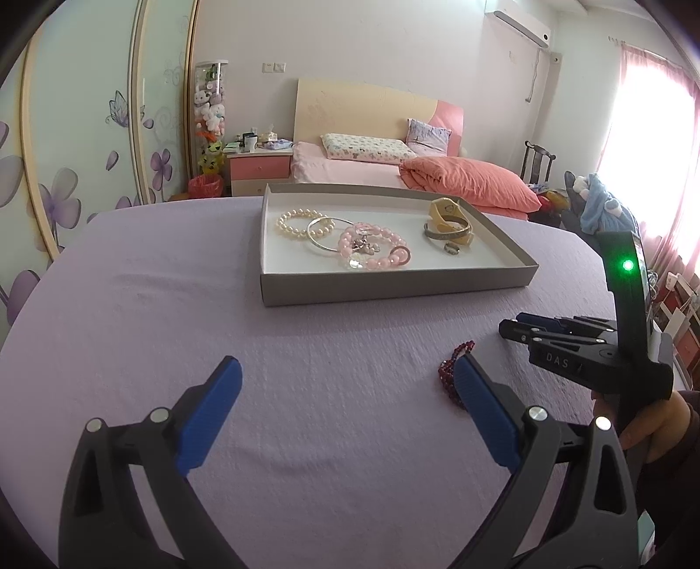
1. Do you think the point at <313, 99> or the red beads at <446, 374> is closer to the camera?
the red beads at <446, 374>
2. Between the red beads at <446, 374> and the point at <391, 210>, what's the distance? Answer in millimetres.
286 mm
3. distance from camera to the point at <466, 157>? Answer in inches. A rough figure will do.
88 in
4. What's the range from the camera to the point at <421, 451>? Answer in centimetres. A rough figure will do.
14 cm
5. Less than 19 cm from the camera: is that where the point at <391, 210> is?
no
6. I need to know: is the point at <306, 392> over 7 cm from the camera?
yes
